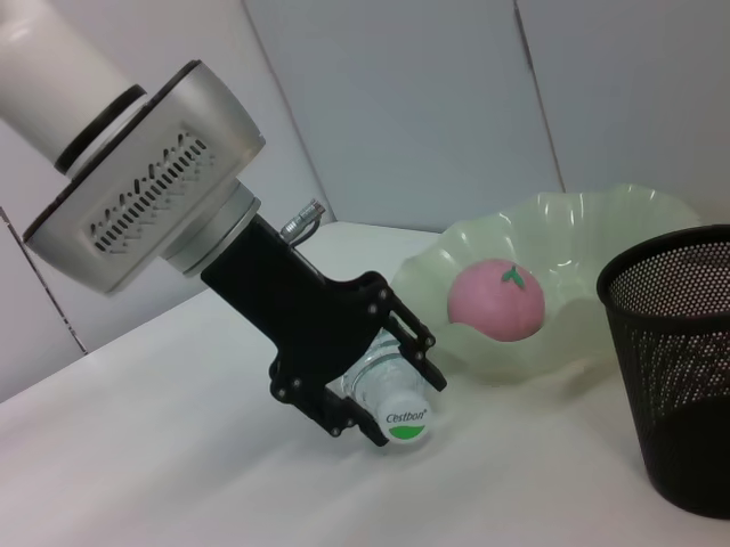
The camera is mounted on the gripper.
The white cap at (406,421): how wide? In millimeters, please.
about 30 millimeters

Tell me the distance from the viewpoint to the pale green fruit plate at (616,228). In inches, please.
about 20.5 inches

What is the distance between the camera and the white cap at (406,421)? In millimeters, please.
about 396 millimeters

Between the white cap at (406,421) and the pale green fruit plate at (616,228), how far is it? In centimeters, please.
about 23.8 centimeters

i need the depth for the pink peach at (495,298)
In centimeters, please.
about 45.8 centimeters

